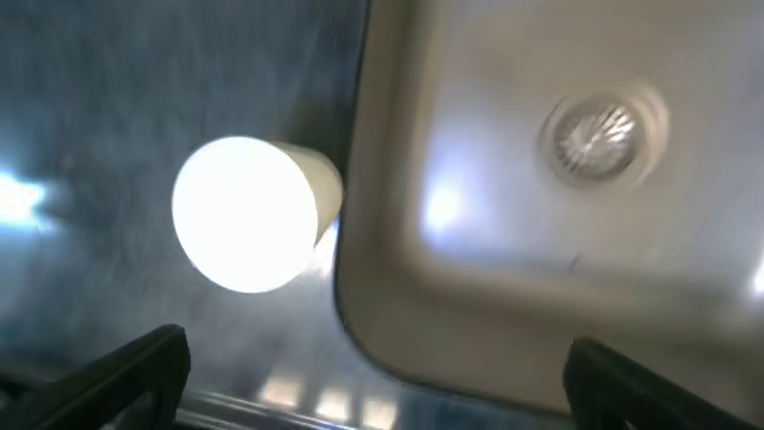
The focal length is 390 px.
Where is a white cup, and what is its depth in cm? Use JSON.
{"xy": [245, 213], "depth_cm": 19.2}
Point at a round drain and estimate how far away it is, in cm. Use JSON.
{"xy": [593, 129], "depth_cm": 23.6}
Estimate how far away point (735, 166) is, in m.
0.229
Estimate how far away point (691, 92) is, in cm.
22.4
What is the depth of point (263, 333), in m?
0.312
